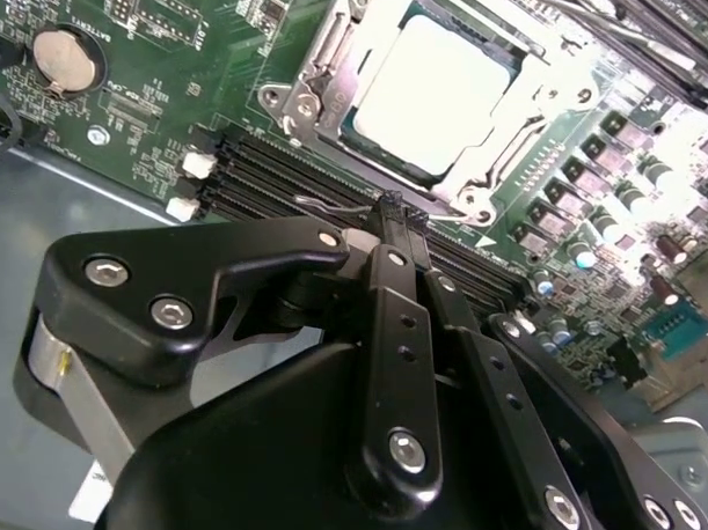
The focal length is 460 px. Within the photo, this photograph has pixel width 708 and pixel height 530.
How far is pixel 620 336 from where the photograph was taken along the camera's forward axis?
0.220 m

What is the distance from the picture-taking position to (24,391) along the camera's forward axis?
0.265 feet

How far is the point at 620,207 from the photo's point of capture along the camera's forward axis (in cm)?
18.0

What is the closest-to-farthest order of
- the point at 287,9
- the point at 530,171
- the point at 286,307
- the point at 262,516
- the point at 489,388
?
the point at 262,516, the point at 489,388, the point at 286,307, the point at 287,9, the point at 530,171

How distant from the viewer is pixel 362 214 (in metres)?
0.186

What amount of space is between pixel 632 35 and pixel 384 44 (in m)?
0.080

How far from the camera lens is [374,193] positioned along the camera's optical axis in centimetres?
18.2

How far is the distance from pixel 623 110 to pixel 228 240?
0.478 feet

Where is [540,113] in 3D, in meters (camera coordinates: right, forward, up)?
(0.065, 0.158, 0.053)

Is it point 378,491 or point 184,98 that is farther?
point 184,98

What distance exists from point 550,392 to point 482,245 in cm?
10.1

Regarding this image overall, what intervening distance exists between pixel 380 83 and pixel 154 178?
9.8 centimetres

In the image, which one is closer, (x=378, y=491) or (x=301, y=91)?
(x=378, y=491)

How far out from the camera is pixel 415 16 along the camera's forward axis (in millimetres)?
138

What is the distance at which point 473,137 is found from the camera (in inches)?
6.32

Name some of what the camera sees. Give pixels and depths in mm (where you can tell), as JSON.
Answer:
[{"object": "thin wire locking lever", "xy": [306, 200]}, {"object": "cpu", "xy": [435, 88], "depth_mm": 150}]

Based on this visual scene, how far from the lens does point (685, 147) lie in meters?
0.165

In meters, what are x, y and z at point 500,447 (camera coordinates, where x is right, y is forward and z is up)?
(0.023, 0.072, -0.029)
